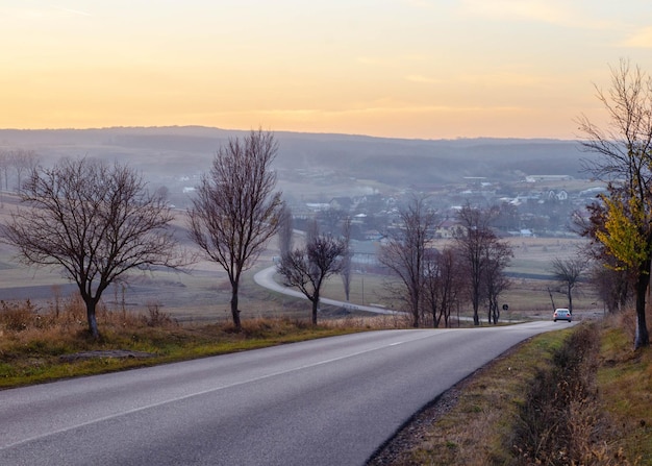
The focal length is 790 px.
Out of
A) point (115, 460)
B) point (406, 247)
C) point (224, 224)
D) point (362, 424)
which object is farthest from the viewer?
point (406, 247)

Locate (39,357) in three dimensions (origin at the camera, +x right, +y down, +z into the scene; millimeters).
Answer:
(-6189, 2673, 16953)

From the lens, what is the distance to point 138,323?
24.3 metres

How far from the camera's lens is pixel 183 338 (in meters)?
22.8

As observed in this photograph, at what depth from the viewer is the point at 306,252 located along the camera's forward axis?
4419 centimetres

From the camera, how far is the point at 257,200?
28.2 metres

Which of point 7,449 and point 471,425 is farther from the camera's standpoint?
point 471,425

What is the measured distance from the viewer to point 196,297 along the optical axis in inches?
2926

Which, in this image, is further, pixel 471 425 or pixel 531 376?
pixel 531 376

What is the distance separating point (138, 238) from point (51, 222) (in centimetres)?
250

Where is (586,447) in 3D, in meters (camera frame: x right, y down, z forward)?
(3.18, 2.61, 9.57)

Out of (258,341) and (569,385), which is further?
(258,341)

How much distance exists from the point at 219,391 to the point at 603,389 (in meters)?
8.57

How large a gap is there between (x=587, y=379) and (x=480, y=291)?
179ft

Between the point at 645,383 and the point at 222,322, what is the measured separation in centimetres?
1578

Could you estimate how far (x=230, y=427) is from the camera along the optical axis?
10.0 metres

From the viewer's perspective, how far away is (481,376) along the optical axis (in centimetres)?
1686

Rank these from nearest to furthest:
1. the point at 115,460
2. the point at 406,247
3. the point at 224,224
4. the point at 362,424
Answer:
1. the point at 115,460
2. the point at 362,424
3. the point at 224,224
4. the point at 406,247

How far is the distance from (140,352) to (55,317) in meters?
5.34

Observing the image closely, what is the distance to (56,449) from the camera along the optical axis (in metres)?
8.51

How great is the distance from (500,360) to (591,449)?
434 inches

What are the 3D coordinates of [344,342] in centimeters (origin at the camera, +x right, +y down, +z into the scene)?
(57, 343, 2467)

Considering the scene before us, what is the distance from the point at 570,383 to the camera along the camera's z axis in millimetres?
18094
